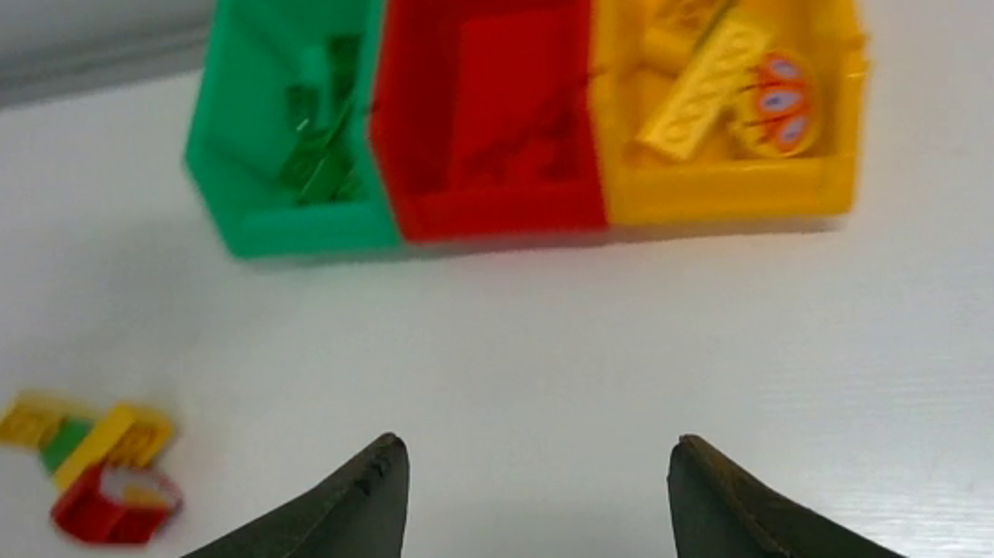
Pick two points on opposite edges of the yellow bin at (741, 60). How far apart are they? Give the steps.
True size ≈ 12.3 cm
Endpoints: (594, 60), (866, 60)
Size in pixels = 866 - 594 = 272 px
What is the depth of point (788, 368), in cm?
36.1
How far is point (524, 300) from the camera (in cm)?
41.4
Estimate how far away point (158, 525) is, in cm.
43.3
